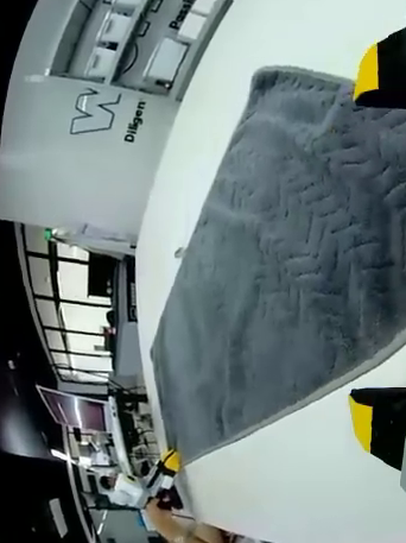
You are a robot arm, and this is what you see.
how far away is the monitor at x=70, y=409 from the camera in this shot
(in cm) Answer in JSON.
{"answer_cm": 67.7}
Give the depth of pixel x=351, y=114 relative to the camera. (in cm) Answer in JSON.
{"answer_cm": 13.6}
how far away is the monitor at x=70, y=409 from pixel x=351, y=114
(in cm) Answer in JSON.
{"answer_cm": 98.4}
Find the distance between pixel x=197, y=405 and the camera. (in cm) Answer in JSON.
{"answer_cm": 36.2}
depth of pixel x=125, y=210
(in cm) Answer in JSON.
{"answer_cm": 281.0}
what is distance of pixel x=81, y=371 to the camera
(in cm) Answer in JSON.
{"answer_cm": 604.8}
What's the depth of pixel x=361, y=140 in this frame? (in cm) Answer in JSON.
{"answer_cm": 13.2}
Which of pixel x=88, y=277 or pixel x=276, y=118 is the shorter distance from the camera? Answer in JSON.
{"answer": "pixel x=276, y=118"}
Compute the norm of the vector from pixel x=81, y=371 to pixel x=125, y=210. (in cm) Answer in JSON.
{"answer_cm": 538.8}
